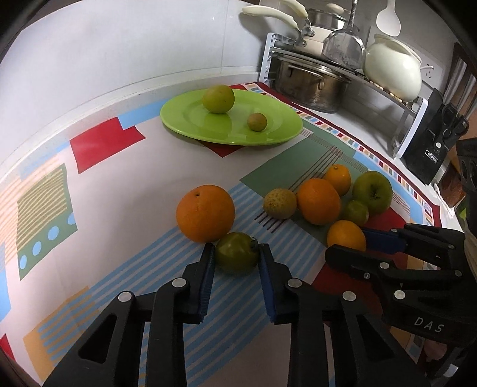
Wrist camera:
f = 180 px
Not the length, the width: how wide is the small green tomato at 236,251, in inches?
1.0 in.
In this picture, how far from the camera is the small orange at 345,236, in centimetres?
12.1 cm.
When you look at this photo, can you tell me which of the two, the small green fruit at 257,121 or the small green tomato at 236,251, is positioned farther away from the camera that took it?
The small green fruit.
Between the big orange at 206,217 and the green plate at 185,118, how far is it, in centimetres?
18.7 cm.
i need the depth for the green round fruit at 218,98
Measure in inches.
9.3 in.
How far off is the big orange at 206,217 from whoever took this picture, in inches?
4.5 in.
